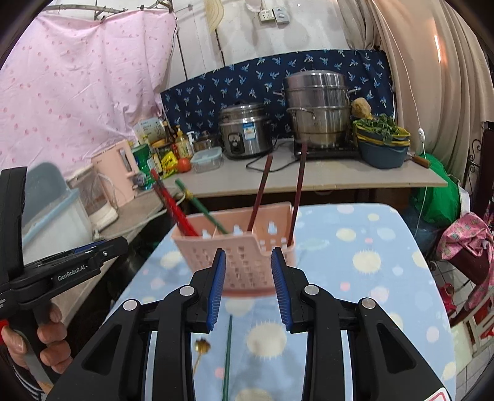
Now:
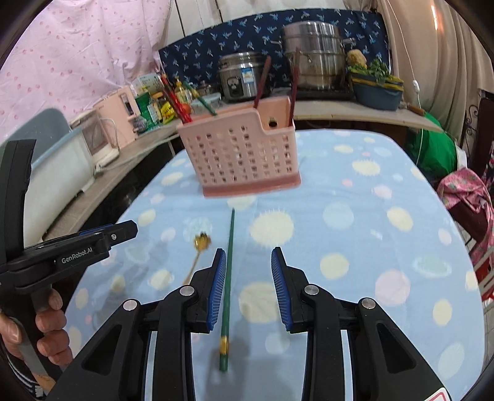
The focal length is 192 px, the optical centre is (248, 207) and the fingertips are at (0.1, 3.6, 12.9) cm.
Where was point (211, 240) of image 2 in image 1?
[211, 346]
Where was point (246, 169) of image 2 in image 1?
[244, 280]
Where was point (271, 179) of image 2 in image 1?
[269, 287]
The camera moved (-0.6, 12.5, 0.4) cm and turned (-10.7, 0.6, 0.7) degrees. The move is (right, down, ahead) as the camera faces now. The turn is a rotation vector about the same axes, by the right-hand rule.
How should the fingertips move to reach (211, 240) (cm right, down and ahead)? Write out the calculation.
Match in image 1: (211, 346)
Lens distortion: too large to triangulate
Depth by eye ≈ 27.8 cm
Right of the camera ≈ -5.5 cm
Down from the camera ≈ 5.0 cm
From the fingertips = (right, down, depth) - fingertips = (-5.5, 5.0, 27.8) - (0.1, 3.6, 12.9) = (-5.6, 1.4, 14.9) cm
Would the fingertips close on that exact spot? no
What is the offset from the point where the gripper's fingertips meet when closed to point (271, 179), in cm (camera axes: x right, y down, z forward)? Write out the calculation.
Match in image 1: (269, 287)
Lens distortion: too large to triangulate
Depth by eye ≈ 32.4 cm
Right of the camera = (x - centre x) · depth / focal length = (271 - 248) · 32.4 / 192 = 3.9 cm
Down from the camera = (y - centre y) · depth / focal length = (179 - 207) · 32.4 / 192 = -4.7 cm
From the fingertips = (right, down, depth) - fingertips = (3.9, -4.7, 32.4) - (0.1, 3.6, 12.9) = (3.8, -8.3, 19.5) cm
Would the fingertips close on that exact spot? no
